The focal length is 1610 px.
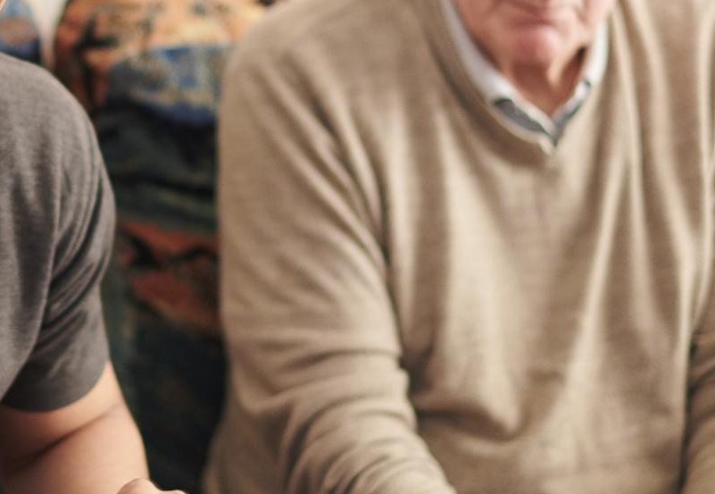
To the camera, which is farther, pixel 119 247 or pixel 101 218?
pixel 119 247

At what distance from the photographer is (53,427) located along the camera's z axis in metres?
1.60

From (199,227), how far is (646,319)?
0.56 metres

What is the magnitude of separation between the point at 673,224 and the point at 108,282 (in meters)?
0.71

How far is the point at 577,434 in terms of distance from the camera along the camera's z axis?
1897 mm

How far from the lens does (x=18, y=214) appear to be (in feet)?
4.87

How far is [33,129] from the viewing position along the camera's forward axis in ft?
4.95

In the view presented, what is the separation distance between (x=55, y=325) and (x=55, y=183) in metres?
0.15

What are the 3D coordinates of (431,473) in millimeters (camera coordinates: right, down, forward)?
(78, 244, 1765)

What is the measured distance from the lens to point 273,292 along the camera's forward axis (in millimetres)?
1827

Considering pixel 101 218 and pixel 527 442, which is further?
pixel 527 442

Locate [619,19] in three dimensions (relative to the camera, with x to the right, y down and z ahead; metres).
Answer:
(0.32, -0.28, 2.04)

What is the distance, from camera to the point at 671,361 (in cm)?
193

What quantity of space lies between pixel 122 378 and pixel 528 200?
1.85ft

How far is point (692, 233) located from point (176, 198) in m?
0.63

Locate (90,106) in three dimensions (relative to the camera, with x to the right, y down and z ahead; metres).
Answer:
(-0.34, -0.18, 2.06)

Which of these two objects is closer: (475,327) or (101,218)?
(101,218)

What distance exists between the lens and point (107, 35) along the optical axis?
6.77ft

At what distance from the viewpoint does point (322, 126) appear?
1875mm

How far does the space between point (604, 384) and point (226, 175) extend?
505 mm

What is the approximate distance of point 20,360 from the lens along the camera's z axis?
151 cm
